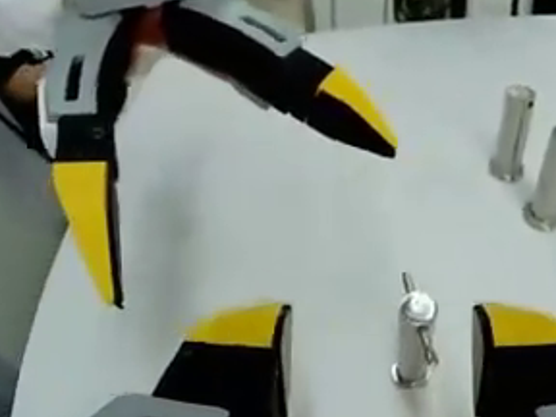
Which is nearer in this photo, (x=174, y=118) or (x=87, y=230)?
(x=87, y=230)

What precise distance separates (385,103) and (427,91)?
0.04 m

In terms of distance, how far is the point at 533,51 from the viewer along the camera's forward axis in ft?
1.24

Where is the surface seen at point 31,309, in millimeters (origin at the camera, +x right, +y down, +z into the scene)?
(-181, 81, 254)

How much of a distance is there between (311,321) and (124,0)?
0.18 m

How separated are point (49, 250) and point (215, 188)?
0.14m

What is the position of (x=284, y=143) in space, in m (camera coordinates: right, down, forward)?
(0.005, -0.051, 0.325)

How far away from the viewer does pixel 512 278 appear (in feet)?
0.64

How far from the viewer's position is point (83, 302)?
239 mm

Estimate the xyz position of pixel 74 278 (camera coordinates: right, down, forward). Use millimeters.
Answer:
(-140, 53, 255)

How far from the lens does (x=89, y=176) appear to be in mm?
133

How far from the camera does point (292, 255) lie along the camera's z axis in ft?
0.80

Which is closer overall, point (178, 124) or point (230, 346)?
point (230, 346)

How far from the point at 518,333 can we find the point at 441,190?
18.4cm

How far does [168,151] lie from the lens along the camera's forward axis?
34.6cm

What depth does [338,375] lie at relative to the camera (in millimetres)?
183

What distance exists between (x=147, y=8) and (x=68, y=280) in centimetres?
18.2

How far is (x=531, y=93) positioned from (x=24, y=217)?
36.7cm

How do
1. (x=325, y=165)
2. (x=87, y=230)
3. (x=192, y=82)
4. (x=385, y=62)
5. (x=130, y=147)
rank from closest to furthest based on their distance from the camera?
(x=87, y=230) → (x=325, y=165) → (x=130, y=147) → (x=385, y=62) → (x=192, y=82)

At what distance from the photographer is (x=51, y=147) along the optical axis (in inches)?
5.67

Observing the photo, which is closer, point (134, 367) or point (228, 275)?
point (134, 367)

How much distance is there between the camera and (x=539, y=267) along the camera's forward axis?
195 mm

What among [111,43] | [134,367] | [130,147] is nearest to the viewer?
[111,43]
